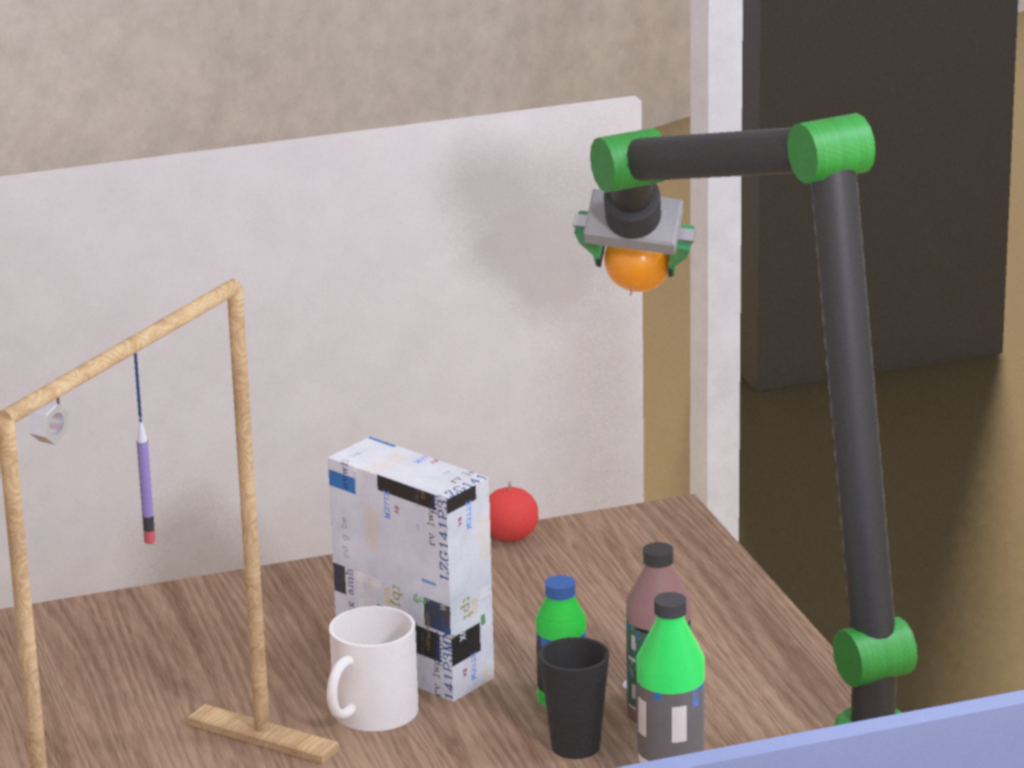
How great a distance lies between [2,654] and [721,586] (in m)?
0.762

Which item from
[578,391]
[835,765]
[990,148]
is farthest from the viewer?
[990,148]

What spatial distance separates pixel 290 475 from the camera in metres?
3.598

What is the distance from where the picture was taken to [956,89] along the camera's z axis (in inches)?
216.64

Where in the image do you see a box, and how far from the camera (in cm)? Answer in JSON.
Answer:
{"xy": [417, 555], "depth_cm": 308.0}

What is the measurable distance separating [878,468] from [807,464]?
95.41 inches

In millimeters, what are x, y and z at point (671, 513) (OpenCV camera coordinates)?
(179, 145, 3499)

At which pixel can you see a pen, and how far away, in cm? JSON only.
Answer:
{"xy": [145, 485], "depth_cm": 279.6}

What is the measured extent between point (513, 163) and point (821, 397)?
2140mm

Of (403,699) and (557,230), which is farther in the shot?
(557,230)

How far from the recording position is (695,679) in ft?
9.454

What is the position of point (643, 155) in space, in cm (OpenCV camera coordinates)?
(12.9, -22.3, 304.7)

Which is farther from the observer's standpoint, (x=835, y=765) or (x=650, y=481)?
(x=650, y=481)

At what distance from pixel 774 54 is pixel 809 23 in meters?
0.080

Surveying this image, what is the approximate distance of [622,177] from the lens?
307.2 cm

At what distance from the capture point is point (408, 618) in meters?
3.085

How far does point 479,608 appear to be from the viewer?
10.208 feet

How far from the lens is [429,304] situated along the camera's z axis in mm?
3571

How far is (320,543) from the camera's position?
3644 mm
